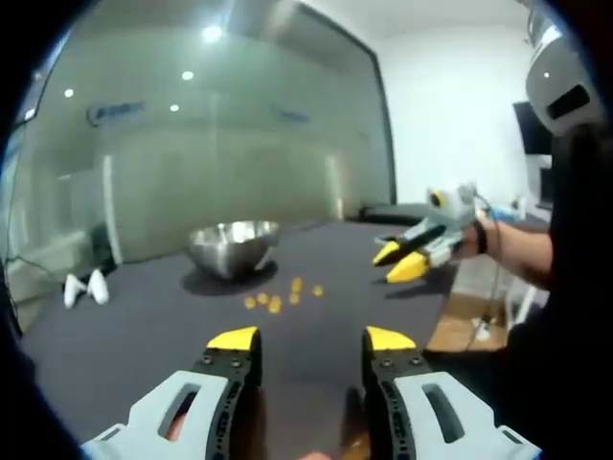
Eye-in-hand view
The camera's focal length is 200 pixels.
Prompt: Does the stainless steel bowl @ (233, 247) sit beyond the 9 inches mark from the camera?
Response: Yes

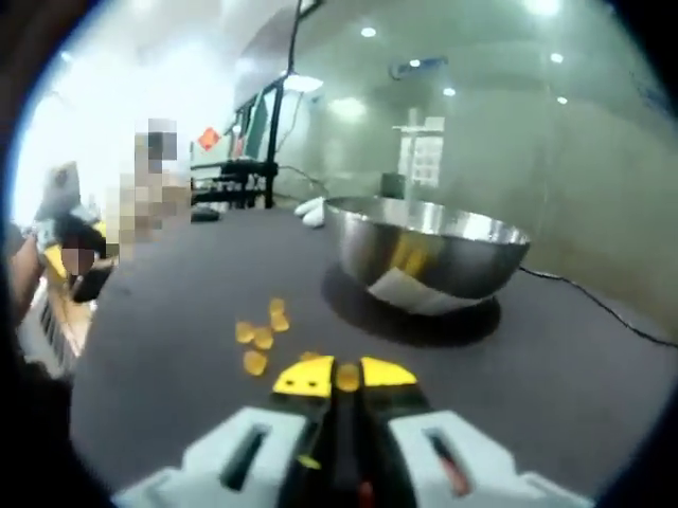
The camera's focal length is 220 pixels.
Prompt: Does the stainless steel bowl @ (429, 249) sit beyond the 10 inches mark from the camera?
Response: No

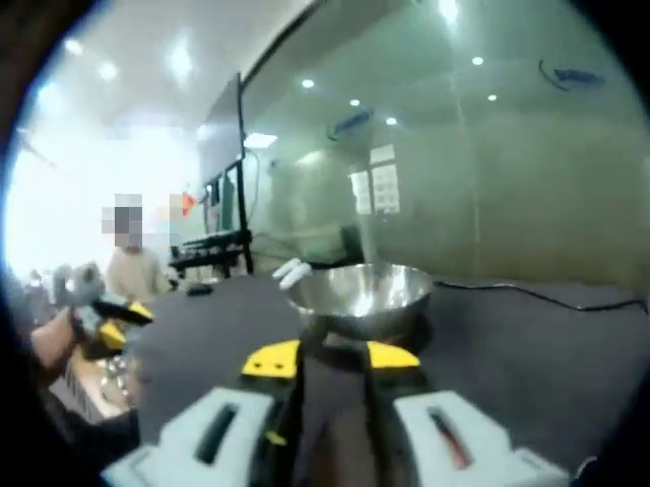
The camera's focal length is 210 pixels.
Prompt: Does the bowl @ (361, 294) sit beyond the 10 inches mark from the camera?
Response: Yes

